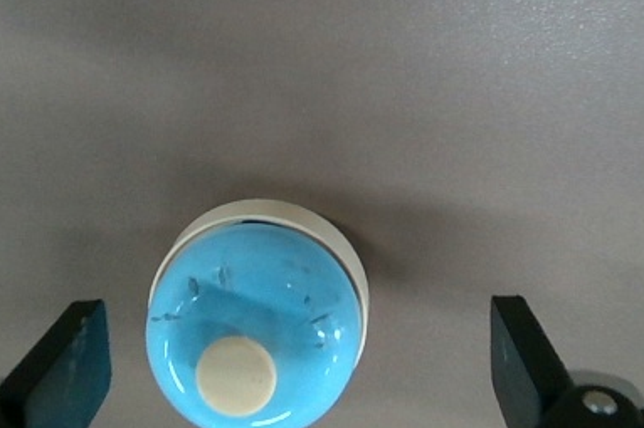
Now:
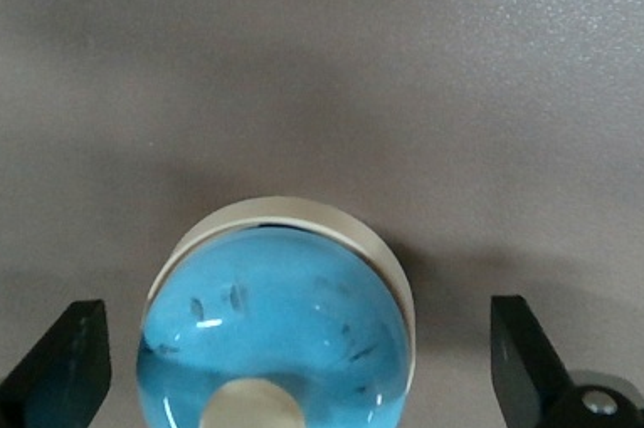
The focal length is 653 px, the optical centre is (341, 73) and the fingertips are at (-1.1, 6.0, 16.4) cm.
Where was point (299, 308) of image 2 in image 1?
[271, 284]
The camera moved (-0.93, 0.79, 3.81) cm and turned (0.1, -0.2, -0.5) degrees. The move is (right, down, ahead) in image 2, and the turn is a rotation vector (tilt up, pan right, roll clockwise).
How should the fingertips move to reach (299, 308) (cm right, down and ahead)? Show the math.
In image 1: (271, 284)
Lens distortion: small
With the camera's turn undone = (271, 284) rotated by (-0.1, 0.2, 0.5) degrees = (271, 285)
Shift in x = 271 - 299 = -28 px
Pixels from centre = 271 - 341 = -70 px
Depth = (focal length × move right - pixels from centre × move ahead) / shift = (653 × (-0.93) - (-70) × 3.81) / (-28) = (-607.29 - (-266.7)) / (-28) = -340.59 / (-28) = 12.2 cm
Right of the camera = (x - centre x) × depth / focal length = (299 - 341) × 12.2 / 653 = -0.8 cm
Down from the camera = (y - centre y) × depth / focal length = (308 - 73) × 12.2 / 653 = 4.4 cm
From the fingertips = (right, down, depth) - fingertips = (-0.8, 4.4, 12.2) - (-1.1, 6.0, 16.4) = (0.3, -1.6, -4.2) cm
Between the fingers? no
